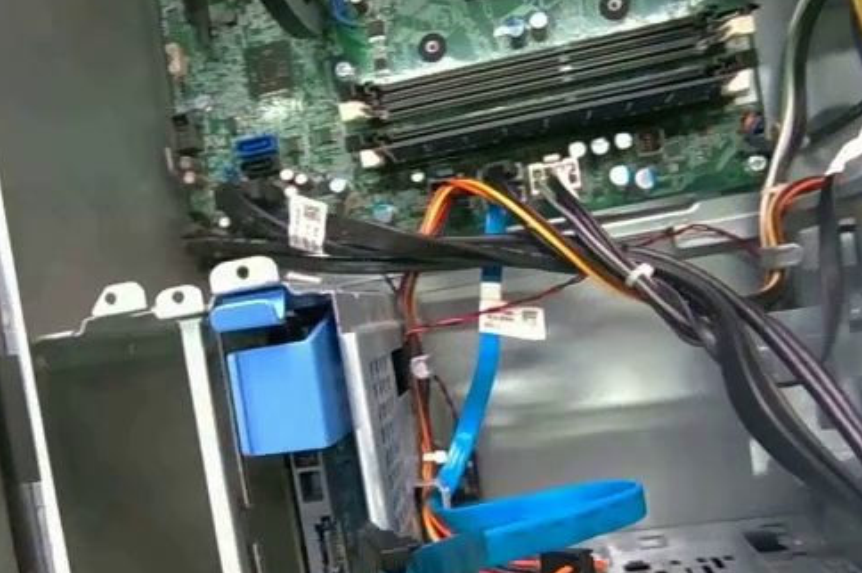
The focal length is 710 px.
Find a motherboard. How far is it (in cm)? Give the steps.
Location: (364, 52)
Edges: (167, 67), (755, 62)
Size in pixels = sqrt((755 - 167)^2 + (67 - 62)^2) = 588 px
True size ≈ 24.2 cm
Distance from the camera = focal length * true size / size in pixels = 710 * 24.2 / 588 = 29.2 cm
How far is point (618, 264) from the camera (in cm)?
23.3
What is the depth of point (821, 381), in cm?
19.8
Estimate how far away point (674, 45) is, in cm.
27.3
